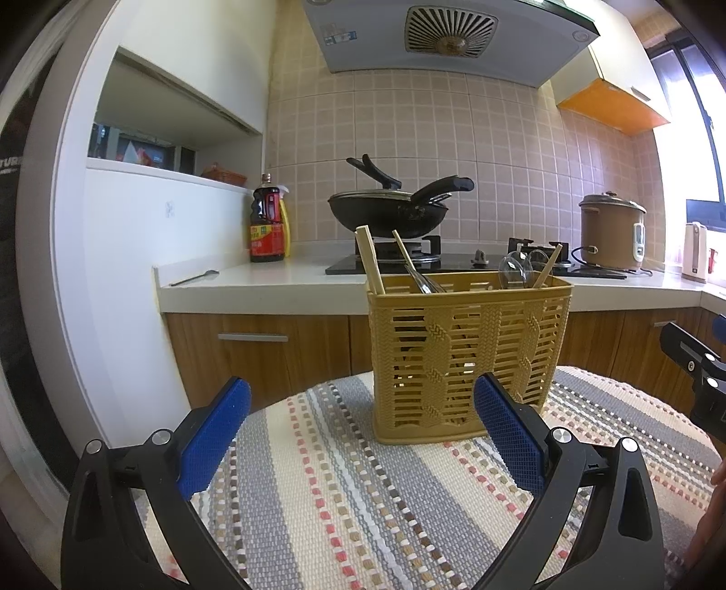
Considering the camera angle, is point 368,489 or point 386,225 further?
point 386,225

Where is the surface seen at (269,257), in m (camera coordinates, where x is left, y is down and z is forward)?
(0.298, -0.141, 0.851)

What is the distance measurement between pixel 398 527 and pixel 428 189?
1.638 feet

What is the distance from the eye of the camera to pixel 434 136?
88.3 centimetres

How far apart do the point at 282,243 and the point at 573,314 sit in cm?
83.6

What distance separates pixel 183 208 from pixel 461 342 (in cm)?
64.8

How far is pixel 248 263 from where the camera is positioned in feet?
2.833

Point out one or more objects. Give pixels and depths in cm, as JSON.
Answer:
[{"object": "oil bottle", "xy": [267, 227], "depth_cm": 82.4}, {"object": "striped mat", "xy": [363, 490], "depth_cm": 18.6}, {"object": "white counter", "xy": [254, 281], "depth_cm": 48.1}, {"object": "black wok", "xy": [390, 211], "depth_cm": 58.7}, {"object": "tan woven plastic utensil basket", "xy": [467, 354], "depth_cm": 20.9}]

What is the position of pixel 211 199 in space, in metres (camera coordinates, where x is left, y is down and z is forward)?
(0.412, -0.277, 0.645)

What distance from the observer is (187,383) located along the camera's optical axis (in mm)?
532

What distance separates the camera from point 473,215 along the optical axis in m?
0.942

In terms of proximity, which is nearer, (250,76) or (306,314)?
(306,314)

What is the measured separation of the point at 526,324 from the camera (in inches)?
7.95

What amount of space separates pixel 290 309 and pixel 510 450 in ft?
1.346

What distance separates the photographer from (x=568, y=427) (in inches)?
8.30

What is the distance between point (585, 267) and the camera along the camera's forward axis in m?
0.603

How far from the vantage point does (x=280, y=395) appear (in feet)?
1.664

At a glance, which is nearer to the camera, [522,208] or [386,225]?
[386,225]
